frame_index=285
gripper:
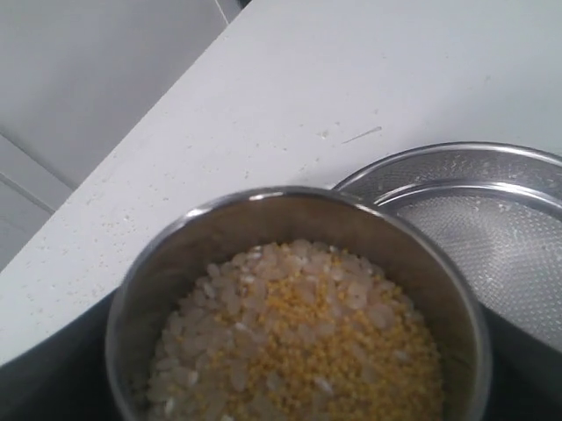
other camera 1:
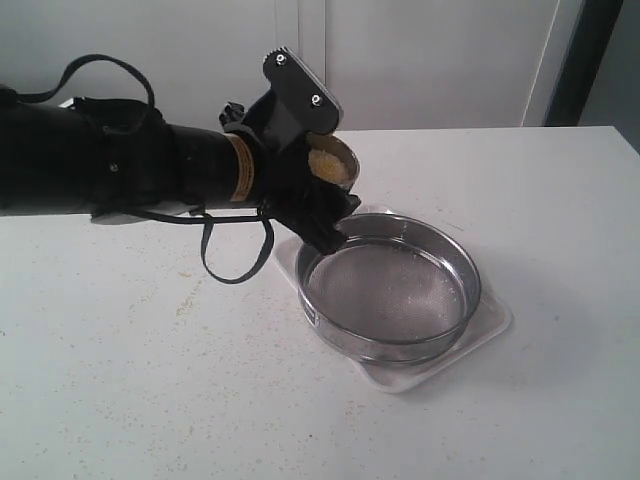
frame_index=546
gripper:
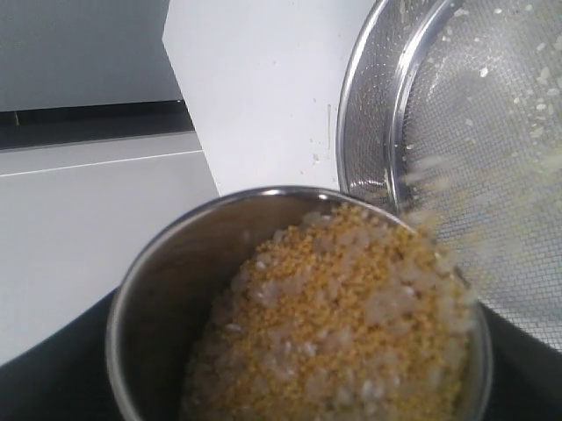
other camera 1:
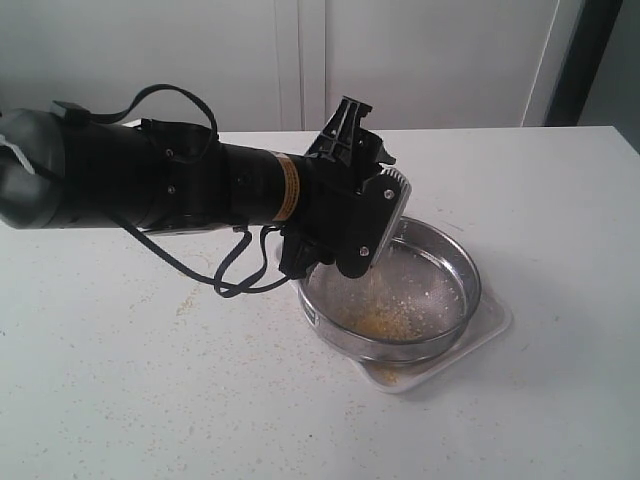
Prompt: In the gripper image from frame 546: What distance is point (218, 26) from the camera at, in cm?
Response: 50.7 cm

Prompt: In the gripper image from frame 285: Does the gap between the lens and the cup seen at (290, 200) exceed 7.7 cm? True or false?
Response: True

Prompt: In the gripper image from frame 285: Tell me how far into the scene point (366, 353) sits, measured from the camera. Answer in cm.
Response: 7.8 cm

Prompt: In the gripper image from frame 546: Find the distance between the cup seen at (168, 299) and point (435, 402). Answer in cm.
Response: 5.7 cm

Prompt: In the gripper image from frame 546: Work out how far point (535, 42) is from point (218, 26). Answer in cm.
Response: 38.6 cm

